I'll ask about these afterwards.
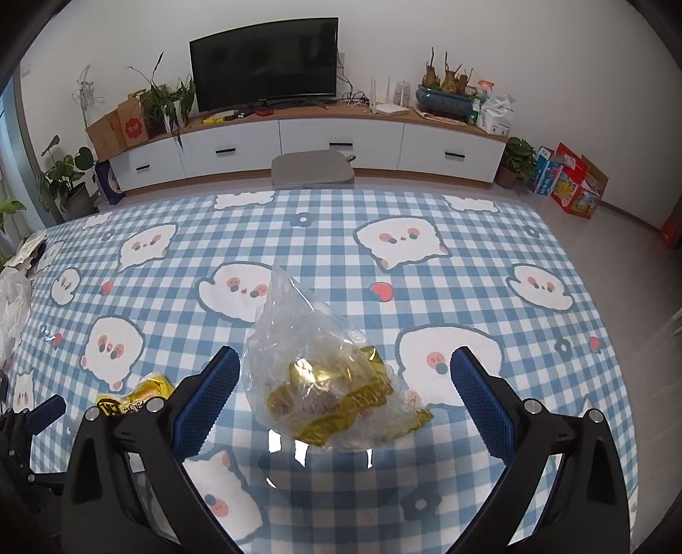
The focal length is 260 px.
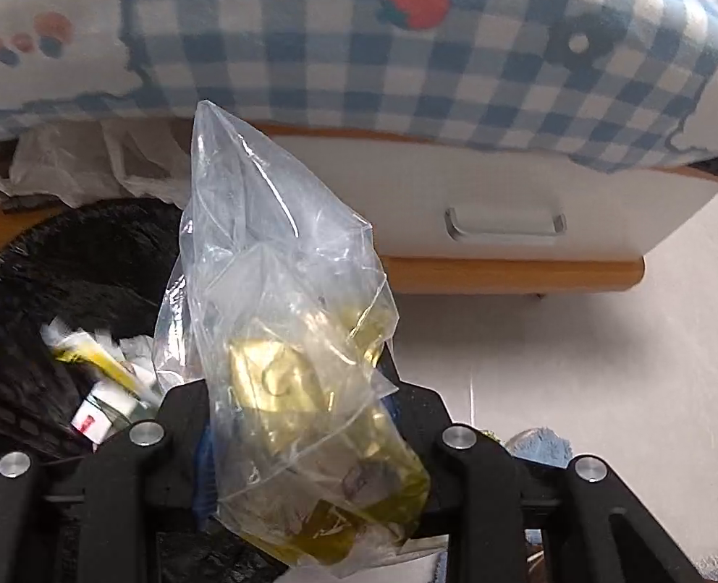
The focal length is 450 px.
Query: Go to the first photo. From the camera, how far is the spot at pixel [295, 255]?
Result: By my estimate, the spot at pixel [295, 255] is 0.28 m from the camera.
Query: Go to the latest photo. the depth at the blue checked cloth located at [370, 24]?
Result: The distance from the camera to the blue checked cloth located at [370, 24] is 0.13 m.
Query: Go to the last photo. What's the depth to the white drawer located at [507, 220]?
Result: From the lens, the white drawer located at [507, 220] is about 0.33 m away.
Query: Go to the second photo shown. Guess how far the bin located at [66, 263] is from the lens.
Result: In camera coordinates, the bin located at [66, 263] has a depth of 0.28 m.
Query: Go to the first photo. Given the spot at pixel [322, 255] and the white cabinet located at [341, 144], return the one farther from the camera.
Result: Between the spot at pixel [322, 255] and the white cabinet located at [341, 144], the object deeper in the scene is the white cabinet located at [341, 144].
